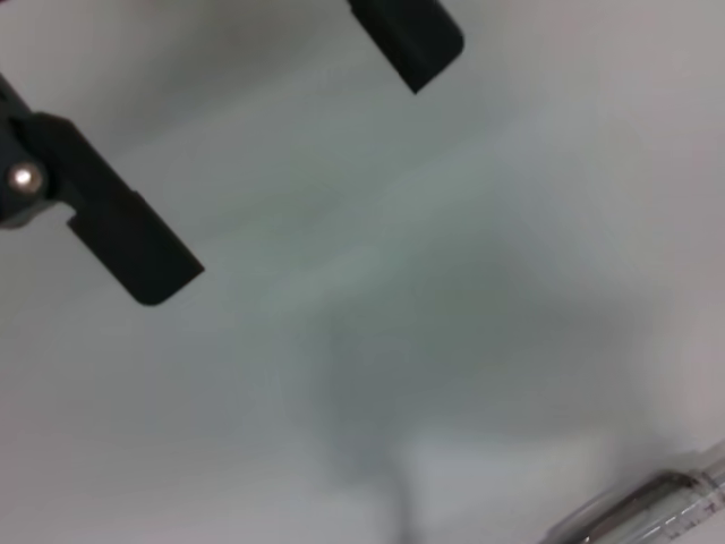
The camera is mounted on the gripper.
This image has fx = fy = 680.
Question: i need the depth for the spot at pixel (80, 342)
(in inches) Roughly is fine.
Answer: 8 in or so.

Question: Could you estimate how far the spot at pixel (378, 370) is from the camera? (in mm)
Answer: That's 209 mm.

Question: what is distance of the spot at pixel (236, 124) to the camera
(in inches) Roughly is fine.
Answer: Roughly 8 in from the viewpoint.

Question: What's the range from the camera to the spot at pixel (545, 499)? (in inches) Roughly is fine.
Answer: Its depth is about 8 in.

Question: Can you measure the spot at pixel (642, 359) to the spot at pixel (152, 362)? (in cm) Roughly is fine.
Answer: Estimated: 15 cm.

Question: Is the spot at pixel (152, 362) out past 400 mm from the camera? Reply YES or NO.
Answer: NO.

